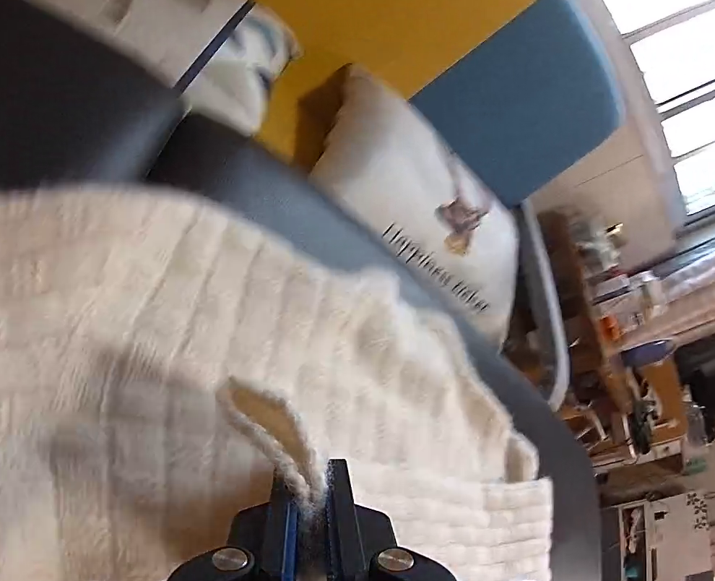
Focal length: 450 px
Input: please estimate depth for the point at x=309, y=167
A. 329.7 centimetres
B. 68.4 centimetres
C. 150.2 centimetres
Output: B
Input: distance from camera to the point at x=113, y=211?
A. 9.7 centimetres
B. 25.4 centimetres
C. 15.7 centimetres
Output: C
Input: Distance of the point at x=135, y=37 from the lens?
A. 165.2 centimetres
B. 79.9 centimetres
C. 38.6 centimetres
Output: C
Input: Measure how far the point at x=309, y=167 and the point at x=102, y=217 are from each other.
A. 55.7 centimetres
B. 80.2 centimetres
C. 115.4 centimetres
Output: A
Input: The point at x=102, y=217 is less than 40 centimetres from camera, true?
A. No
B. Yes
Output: B
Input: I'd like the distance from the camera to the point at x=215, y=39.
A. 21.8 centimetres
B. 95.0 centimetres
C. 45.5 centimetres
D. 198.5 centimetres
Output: C
